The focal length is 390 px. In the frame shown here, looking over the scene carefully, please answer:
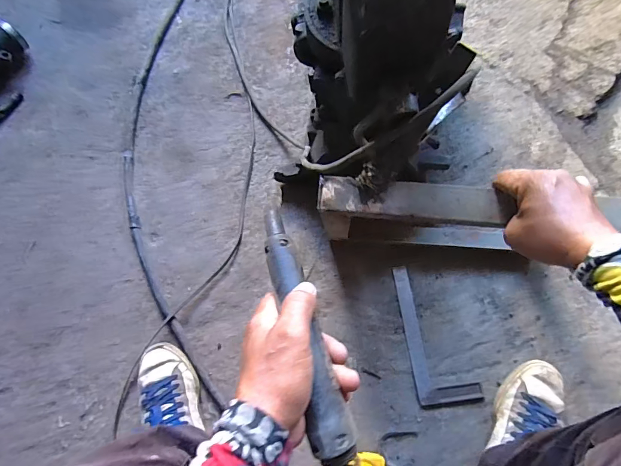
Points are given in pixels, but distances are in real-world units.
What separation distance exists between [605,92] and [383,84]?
2.668 feet

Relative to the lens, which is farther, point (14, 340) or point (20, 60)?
point (20, 60)

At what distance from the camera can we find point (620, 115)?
2.853ft

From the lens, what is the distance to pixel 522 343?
69.9 centimetres

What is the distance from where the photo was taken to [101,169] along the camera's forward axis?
0.846 m

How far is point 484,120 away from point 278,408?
2.654ft

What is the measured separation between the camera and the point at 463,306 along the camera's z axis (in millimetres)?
727

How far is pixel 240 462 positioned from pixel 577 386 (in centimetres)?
68.3

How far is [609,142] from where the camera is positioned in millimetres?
852

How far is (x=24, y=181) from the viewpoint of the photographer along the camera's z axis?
0.851 metres

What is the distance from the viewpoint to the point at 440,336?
0.713 metres

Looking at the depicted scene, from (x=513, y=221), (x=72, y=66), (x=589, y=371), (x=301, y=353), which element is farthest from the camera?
(x=72, y=66)

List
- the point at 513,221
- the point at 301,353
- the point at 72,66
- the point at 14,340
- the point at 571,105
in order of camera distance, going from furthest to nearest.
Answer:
the point at 72,66
the point at 571,105
the point at 14,340
the point at 513,221
the point at 301,353

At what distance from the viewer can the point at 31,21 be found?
1025mm

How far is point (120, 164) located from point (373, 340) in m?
0.653

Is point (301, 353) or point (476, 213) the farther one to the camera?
point (476, 213)

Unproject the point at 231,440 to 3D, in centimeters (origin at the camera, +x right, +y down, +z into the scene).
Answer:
(-5.0, 13.1, 24.3)

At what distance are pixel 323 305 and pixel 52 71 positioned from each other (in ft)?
2.882

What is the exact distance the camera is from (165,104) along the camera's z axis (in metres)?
0.905

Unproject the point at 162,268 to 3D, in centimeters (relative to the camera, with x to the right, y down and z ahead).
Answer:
(-29.7, 7.1, 77.3)

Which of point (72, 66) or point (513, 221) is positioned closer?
point (513, 221)

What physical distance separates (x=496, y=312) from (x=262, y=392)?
1.949 ft

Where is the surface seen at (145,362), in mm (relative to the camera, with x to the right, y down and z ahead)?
(-294, 230, 688)
